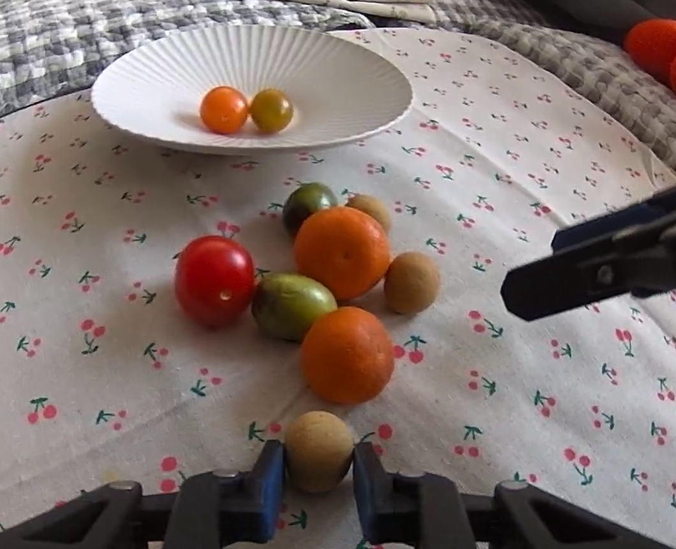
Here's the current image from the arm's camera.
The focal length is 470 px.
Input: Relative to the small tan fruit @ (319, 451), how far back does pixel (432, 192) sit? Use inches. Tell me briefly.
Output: 6.0 in farther.
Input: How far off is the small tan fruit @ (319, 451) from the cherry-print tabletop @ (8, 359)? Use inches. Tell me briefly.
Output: Around 5.9 in.
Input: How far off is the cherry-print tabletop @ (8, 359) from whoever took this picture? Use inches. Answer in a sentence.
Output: That's 6.8 in.
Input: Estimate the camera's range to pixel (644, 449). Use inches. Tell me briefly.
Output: About 7.1 in.
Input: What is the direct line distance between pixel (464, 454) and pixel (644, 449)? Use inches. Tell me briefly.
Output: Straight line: 3.9 in.
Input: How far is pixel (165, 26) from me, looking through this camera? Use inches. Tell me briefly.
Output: 14.8 in, roughly.
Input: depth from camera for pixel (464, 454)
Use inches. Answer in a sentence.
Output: It's 6.8 in away.
